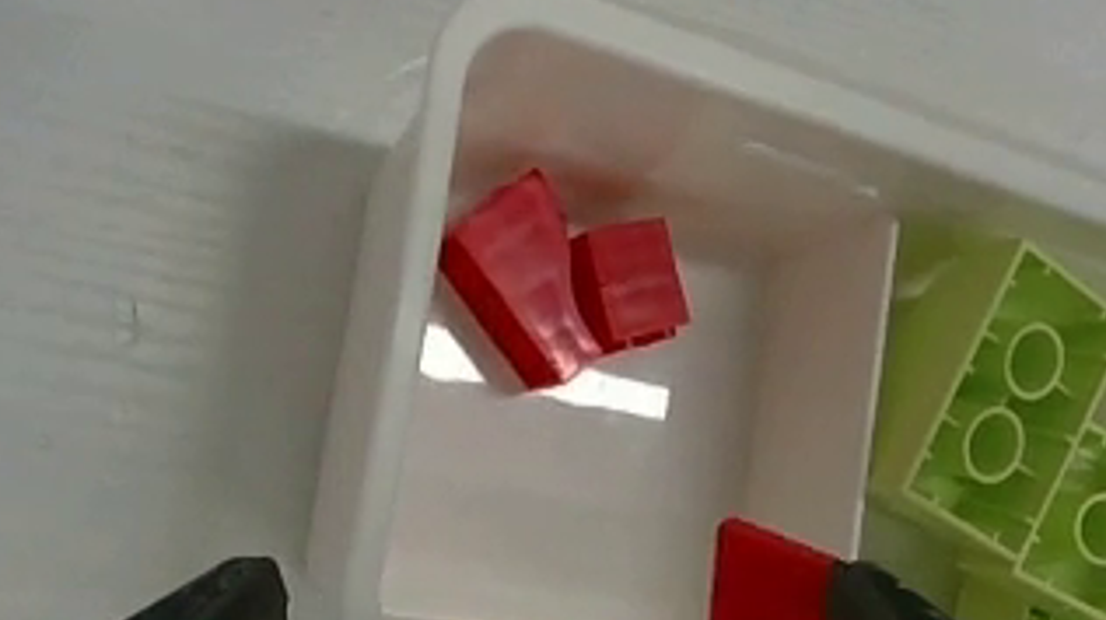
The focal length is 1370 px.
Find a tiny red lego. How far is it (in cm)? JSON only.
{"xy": [502, 253], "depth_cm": 22.4}
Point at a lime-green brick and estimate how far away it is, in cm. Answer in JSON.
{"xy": [1002, 359], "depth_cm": 23.0}
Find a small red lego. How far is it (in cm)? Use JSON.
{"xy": [768, 579], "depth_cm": 15.7}
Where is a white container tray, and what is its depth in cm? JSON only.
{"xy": [512, 544], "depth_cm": 24.2}
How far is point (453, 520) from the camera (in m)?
0.237
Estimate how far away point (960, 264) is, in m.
0.236
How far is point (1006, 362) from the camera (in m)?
0.230
